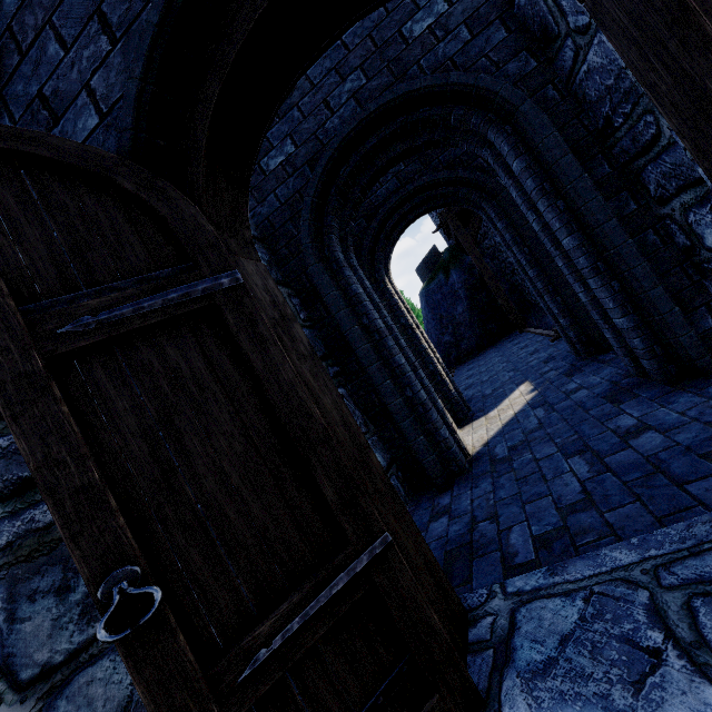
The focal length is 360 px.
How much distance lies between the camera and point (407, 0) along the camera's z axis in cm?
321

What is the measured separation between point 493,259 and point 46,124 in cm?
1617

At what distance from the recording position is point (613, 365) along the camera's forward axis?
154 inches

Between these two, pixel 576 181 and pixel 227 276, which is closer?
pixel 227 276

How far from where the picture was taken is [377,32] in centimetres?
332

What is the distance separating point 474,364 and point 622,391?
326 inches

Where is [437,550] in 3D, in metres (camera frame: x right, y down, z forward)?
(0.55, 1.31, 2.40)

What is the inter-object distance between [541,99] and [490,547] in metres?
3.46

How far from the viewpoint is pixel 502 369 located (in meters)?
7.55

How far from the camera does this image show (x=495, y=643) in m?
1.48

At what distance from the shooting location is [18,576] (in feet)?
3.84

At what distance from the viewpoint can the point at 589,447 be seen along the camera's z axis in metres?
2.55

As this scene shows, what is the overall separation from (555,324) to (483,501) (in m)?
3.50

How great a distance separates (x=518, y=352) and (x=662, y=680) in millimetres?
8166

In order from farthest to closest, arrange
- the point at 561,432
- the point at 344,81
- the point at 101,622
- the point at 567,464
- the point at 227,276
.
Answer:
the point at 344,81 → the point at 561,432 → the point at 567,464 → the point at 227,276 → the point at 101,622

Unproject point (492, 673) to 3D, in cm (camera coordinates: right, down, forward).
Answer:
(52, 122, 137)

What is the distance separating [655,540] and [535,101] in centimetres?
327

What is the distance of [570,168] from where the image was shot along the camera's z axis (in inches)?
107

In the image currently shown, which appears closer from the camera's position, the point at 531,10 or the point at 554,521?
the point at 554,521

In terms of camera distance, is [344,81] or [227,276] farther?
[344,81]

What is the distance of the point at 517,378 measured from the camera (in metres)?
5.92

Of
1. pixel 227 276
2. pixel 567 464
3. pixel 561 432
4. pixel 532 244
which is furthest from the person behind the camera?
pixel 532 244

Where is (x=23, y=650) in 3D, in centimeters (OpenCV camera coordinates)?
(-102, 91, 110)
